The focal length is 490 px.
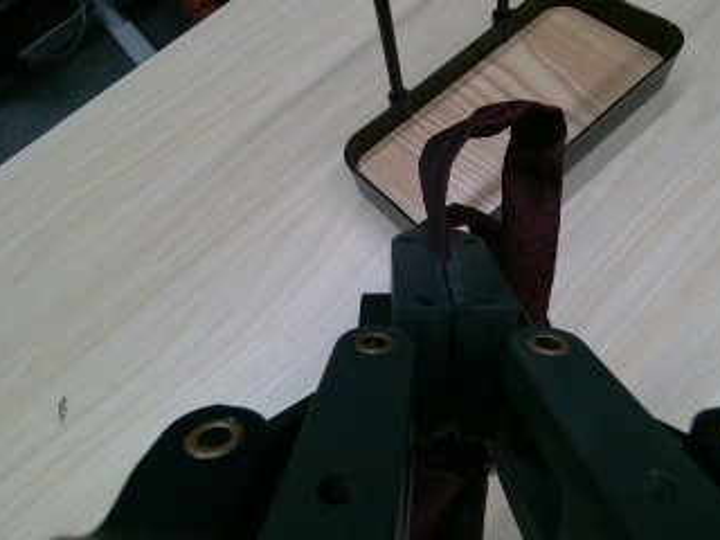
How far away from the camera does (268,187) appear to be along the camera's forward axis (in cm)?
33.1

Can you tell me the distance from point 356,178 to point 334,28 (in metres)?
0.163

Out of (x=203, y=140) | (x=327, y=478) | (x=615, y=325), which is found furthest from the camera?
(x=203, y=140)

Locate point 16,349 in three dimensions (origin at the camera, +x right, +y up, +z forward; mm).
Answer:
(-214, -50, 324)

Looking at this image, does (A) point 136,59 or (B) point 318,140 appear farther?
(A) point 136,59

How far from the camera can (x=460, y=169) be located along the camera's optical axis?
29.0 centimetres

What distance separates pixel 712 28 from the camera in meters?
0.301

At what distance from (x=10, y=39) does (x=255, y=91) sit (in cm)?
167.0

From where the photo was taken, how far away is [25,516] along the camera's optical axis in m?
0.274

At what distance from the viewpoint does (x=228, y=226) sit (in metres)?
0.325

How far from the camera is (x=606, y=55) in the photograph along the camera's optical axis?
30.0cm

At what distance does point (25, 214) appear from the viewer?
37.4 centimetres

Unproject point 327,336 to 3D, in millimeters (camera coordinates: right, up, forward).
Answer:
(-18, -37, 276)

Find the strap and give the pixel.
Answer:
[520,169]

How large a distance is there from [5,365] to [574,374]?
0.358m

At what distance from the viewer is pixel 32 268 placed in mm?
349

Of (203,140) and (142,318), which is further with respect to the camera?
(203,140)

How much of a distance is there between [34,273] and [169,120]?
0.143 meters
